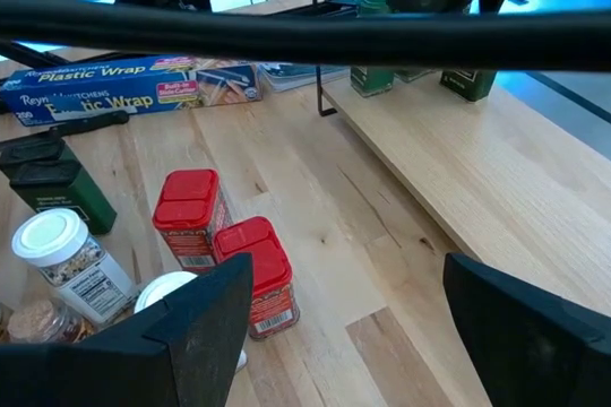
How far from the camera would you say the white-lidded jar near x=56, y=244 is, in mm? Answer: Around 252 millimeters
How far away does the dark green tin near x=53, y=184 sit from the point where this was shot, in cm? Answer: Around 33.2 centimeters
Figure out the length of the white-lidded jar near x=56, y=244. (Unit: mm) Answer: Around 107 millimeters
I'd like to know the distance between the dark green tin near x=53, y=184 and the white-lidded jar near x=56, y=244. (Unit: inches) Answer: Around 4.3 inches
